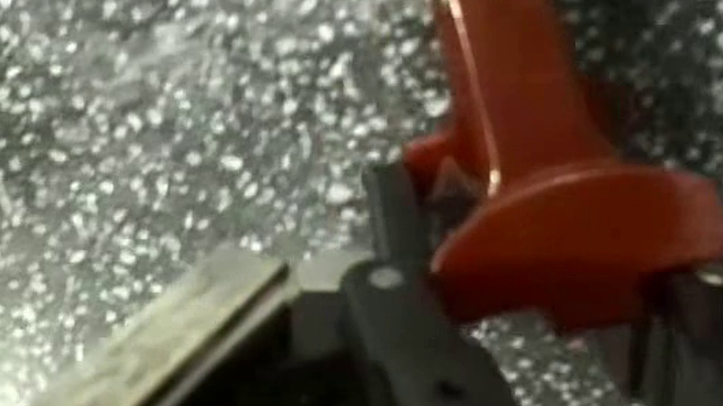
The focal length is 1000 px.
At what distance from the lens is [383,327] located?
0.112m

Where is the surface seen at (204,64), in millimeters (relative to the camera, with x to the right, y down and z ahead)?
(-26, -23, 162)

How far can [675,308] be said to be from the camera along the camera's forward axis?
12.1cm

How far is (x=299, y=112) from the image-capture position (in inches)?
6.52

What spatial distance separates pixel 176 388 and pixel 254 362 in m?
0.012

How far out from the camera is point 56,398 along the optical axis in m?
0.100

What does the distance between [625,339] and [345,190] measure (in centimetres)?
5.7

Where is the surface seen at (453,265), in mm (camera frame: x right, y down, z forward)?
(11, 8, 127)

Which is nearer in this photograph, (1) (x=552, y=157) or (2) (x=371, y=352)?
(2) (x=371, y=352)

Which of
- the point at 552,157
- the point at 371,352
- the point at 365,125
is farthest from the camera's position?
the point at 365,125

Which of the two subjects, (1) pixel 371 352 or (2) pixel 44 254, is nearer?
(1) pixel 371 352

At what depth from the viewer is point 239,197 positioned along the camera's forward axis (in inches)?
6.89

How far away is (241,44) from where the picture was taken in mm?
159

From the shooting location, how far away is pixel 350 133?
16.7cm

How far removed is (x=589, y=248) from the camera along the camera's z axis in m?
0.126

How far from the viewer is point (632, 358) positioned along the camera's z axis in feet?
0.434

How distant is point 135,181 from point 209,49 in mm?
29

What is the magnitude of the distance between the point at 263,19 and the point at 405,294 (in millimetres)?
58

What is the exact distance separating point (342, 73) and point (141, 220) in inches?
1.85

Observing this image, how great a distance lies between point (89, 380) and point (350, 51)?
2.94 inches

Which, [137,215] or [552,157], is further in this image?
[137,215]

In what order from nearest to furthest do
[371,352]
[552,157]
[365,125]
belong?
[371,352] → [552,157] → [365,125]

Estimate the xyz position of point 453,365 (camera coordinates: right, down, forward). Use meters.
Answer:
(0.009, 0.016, 0.101)
